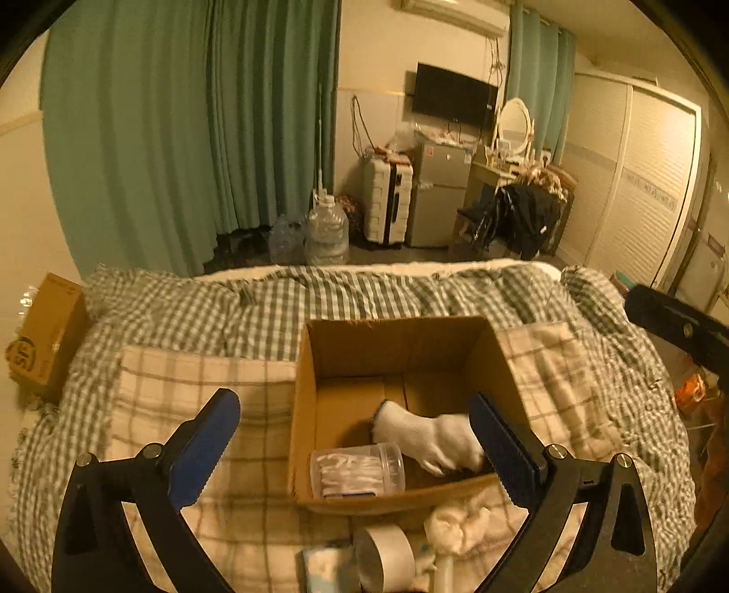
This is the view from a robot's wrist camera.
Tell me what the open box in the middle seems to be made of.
It seems to be made of brown cardboard.
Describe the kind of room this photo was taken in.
It looks like a bedroom, seen from over a bed with checkered bedding.
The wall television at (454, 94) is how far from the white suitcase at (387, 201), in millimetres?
1076 mm
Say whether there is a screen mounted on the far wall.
Yes, a dark flat screen is mounted on the far wall.
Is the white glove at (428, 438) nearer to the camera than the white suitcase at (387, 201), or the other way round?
The white glove
